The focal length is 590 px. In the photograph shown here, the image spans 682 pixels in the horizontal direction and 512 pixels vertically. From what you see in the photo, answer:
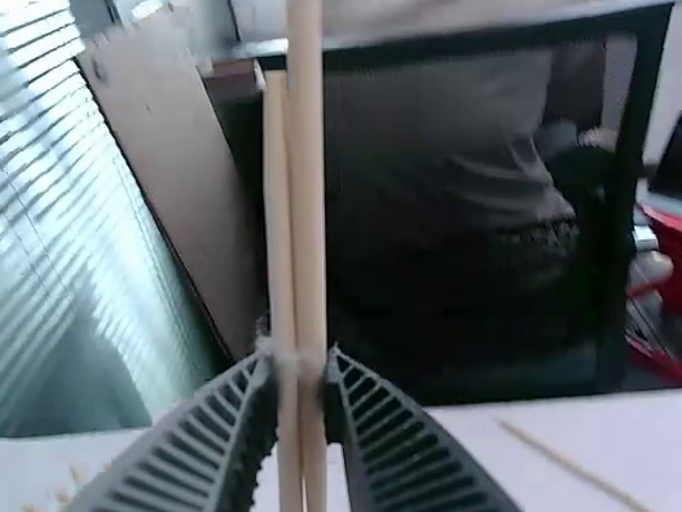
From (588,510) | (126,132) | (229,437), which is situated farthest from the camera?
(126,132)

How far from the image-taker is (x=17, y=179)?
76.4 centimetres

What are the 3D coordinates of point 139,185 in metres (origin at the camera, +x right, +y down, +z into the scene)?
(-0.353, -0.123, 1.010)

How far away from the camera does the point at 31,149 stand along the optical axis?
31.60 inches

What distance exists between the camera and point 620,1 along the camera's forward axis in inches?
25.60

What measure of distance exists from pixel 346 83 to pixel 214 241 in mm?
606

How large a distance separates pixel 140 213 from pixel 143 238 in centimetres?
4.6

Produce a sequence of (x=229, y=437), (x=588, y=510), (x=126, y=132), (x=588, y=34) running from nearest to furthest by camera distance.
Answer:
1. (x=229, y=437)
2. (x=588, y=510)
3. (x=588, y=34)
4. (x=126, y=132)

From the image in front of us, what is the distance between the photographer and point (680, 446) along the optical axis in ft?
1.42

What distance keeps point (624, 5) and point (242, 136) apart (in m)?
1.02

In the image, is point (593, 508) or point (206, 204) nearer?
point (593, 508)

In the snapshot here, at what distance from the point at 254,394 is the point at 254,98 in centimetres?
138.6

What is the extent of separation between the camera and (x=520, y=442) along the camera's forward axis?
44.8 cm

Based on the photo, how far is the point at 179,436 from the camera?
0.10 meters

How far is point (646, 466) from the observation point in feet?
1.40

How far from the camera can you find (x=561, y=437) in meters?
0.45

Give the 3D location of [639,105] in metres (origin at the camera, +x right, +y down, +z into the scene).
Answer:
(0.347, -0.176, 0.709)

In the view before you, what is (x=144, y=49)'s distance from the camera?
3.701 ft

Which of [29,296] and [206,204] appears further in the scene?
[206,204]

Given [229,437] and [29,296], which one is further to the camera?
[29,296]

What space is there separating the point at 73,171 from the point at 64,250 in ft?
0.44

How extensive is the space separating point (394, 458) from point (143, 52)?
3.856ft

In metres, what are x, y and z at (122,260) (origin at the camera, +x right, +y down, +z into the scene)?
(-0.365, 0.008, 0.964)
